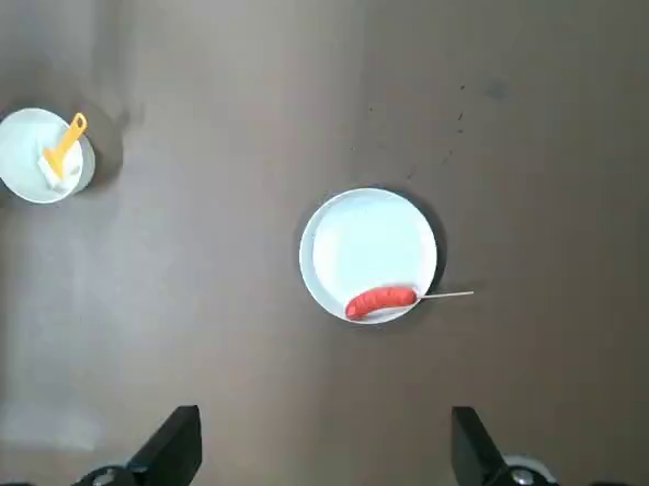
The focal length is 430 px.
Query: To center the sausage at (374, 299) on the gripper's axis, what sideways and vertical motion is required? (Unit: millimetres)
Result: 36 mm to the right, 43 mm down
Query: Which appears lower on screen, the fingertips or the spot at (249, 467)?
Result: the spot at (249, 467)
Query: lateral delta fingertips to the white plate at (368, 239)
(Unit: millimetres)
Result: 29 mm to the right
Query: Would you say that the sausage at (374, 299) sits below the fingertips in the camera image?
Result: no
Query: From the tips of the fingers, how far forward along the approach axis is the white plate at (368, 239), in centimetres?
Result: 43.2 cm
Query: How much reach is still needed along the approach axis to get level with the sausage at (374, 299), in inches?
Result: 16.2 in
